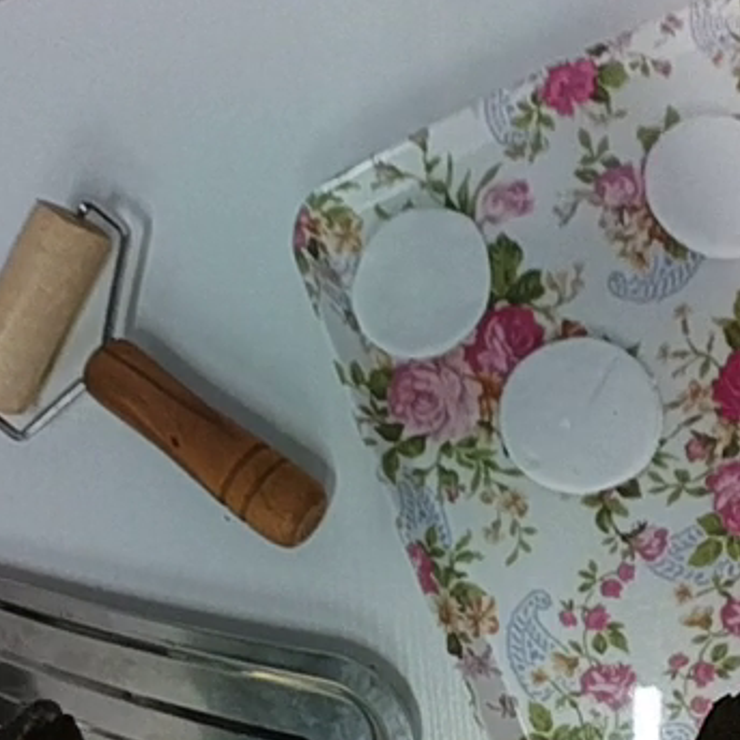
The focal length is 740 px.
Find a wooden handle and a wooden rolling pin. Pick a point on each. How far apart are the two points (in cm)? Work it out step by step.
Wooden handle: pixel (276, 500), depth ≈ 25.6 cm
Wooden rolling pin: pixel (57, 259), depth ≈ 29.6 cm
Difference across the image ≈ 14.1 cm
Depth difference = 29.6 - 25.6 = 4.0 cm
Distance = √(difference across the image² + depth difference²) = √(14.1² + 4.0²) = 14.7 cm
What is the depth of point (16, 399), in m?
0.306
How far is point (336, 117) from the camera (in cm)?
29.8
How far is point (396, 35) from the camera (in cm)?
29.5
